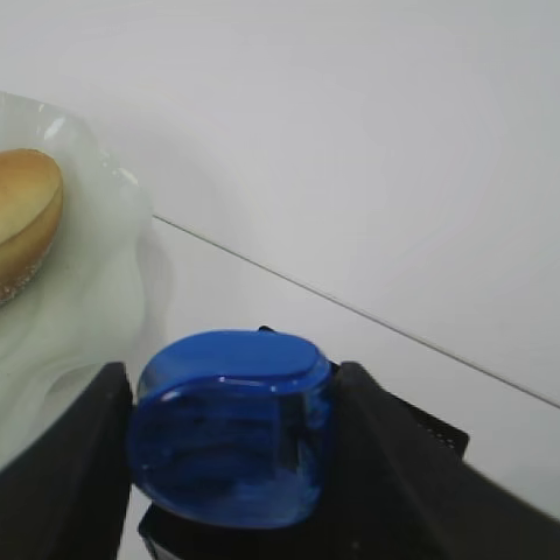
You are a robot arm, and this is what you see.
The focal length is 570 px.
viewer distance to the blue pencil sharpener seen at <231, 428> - 107 millimeters
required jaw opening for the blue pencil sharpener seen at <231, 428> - 37 millimeters
